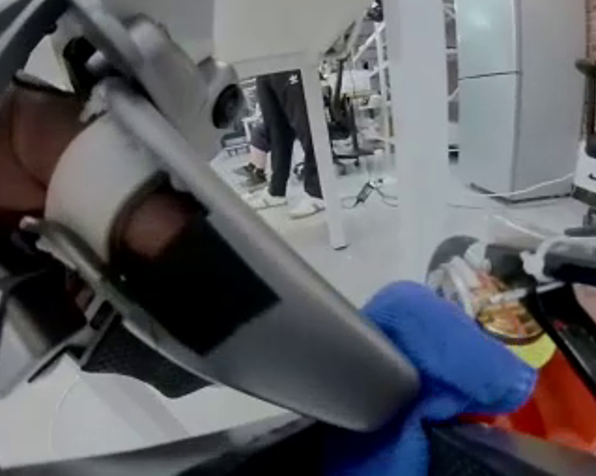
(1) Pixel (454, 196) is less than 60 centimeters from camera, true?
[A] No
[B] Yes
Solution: [A]
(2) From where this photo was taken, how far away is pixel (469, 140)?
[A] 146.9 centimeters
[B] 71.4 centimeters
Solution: [A]
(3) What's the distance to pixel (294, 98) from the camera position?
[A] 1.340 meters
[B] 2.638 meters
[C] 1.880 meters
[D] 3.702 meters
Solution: [A]
